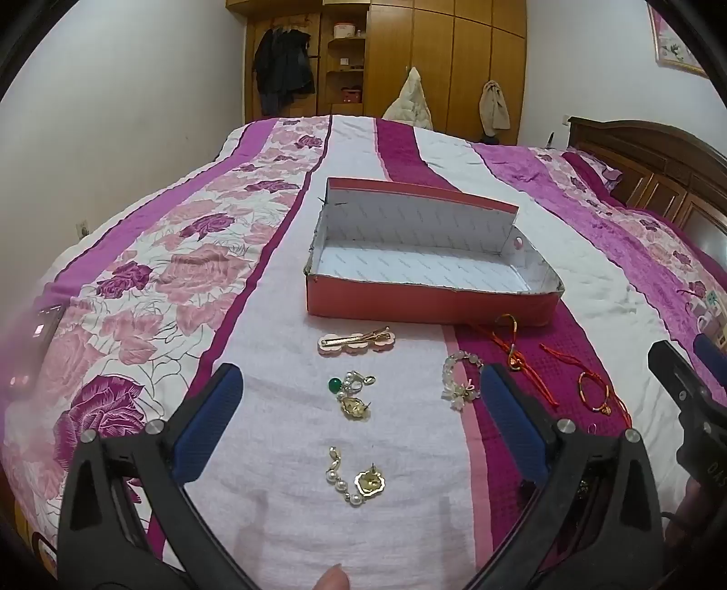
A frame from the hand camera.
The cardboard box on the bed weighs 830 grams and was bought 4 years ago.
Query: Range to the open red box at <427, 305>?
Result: about 24.3 cm
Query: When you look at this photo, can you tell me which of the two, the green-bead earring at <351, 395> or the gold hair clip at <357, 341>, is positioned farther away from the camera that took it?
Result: the gold hair clip
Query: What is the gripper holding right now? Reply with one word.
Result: Nothing
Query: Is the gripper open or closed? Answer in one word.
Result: Open
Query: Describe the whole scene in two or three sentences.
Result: A bed with a floral cover in white, pink and purple fills most of the view, with an open box and several pieces of jewellery laid out on it. Behind it are wooden wardrobes with clothes hanging on them, and a dark wooden headboard is on the right. The black arms of a gripper with blue pads reach in from the bottom.
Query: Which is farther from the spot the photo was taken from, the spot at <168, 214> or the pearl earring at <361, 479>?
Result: the spot at <168, 214>
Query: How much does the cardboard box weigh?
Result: The cardboard box weighs 830 grams.
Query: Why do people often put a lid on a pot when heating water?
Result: A lid keeps the heat in, so the water boils faster.
